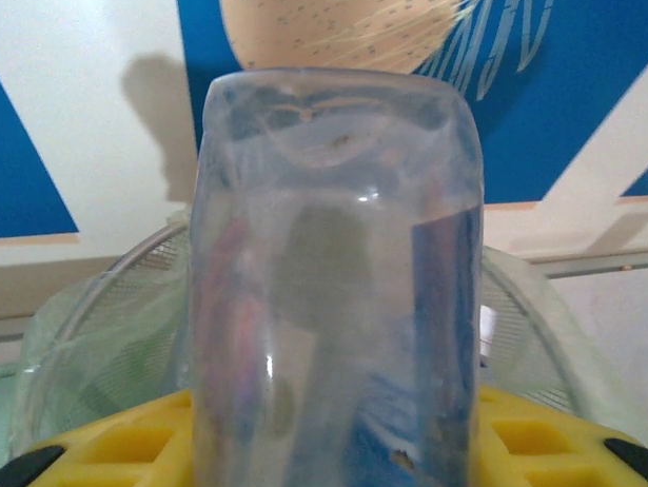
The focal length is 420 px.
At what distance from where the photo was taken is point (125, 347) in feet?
0.736

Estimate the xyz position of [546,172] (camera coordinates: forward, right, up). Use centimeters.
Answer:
(48.1, 26.0, 8.3)

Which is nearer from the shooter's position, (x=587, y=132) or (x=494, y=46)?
(x=494, y=46)

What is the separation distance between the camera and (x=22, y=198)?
36.0 cm

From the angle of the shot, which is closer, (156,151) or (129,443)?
(129,443)

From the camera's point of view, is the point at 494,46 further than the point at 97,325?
Yes

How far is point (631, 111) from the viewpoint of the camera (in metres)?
0.427

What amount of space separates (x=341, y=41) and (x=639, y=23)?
0.256 metres

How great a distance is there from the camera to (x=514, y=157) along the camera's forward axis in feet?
1.478

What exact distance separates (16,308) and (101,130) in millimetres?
291

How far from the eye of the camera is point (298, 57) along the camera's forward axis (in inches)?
12.28

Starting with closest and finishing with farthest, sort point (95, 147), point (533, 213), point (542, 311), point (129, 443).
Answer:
point (129, 443), point (542, 311), point (95, 147), point (533, 213)

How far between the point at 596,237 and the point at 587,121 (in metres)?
0.277

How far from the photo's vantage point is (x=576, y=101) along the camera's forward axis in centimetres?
40.3

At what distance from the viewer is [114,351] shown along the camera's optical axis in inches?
8.45

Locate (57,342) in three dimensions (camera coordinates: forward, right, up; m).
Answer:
(0.185, -0.121, -0.045)

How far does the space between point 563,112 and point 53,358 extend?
1.518 ft

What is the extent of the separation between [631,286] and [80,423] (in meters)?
0.732

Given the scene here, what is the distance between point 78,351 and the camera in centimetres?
19.1

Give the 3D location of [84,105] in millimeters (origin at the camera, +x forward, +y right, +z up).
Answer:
(306, -178, 103)

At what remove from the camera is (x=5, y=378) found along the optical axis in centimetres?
35.7

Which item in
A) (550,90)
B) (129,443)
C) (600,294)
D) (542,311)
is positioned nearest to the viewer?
(129,443)

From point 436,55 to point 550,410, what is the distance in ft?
1.057
